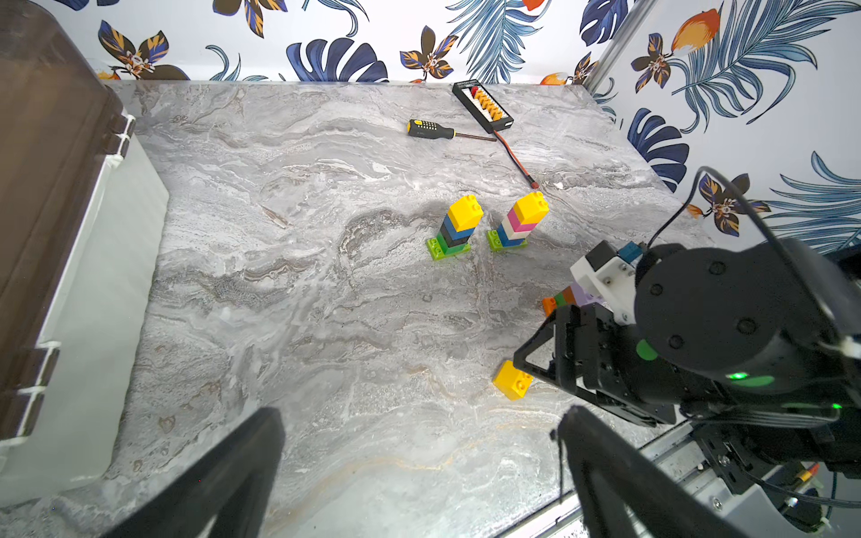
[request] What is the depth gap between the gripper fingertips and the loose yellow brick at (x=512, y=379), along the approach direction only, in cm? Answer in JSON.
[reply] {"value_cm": 19.6}
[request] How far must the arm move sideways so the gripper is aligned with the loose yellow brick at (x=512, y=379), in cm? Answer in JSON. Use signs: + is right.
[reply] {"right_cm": 10.6}
